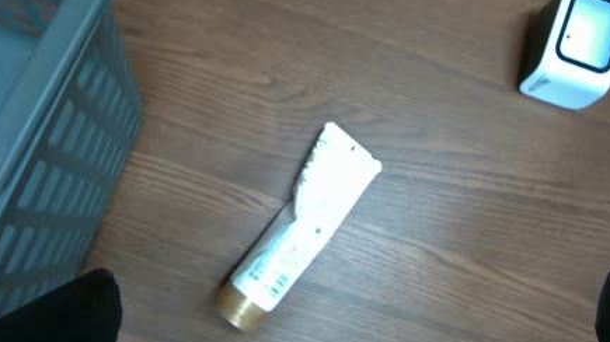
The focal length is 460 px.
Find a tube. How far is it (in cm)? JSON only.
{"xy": [341, 168], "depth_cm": 46.4}
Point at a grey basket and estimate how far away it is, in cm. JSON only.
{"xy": [20, 96], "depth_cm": 19.5}
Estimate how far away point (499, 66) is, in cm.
56.1
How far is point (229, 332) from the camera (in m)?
0.435
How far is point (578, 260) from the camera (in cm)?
52.0
